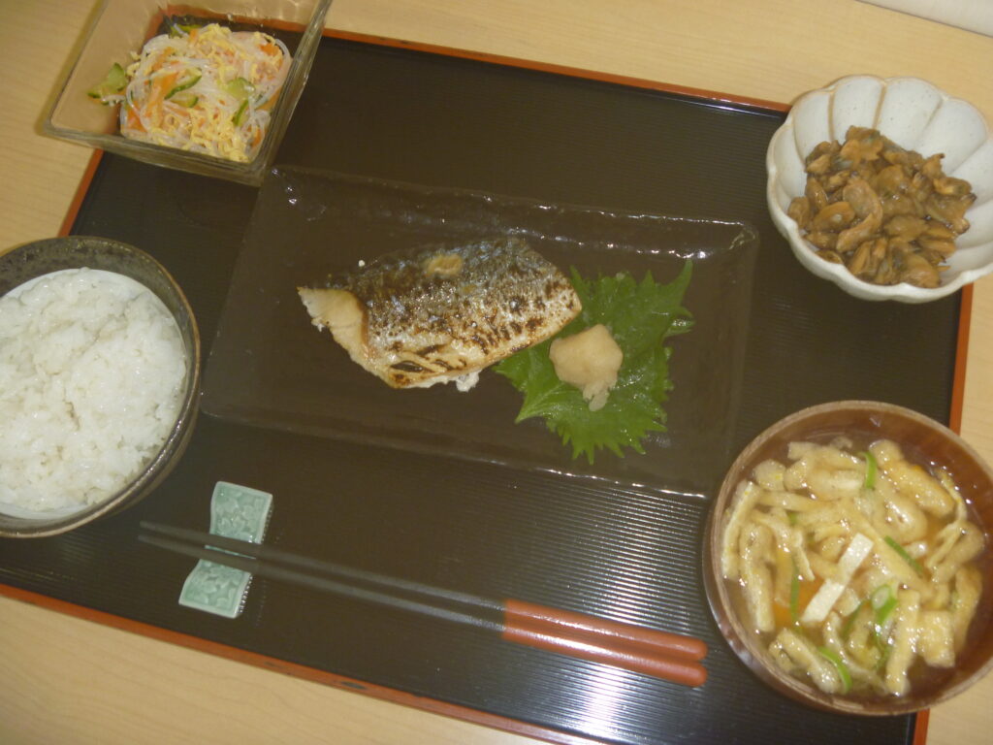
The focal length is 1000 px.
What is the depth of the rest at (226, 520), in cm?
40.2
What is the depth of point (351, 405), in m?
0.41
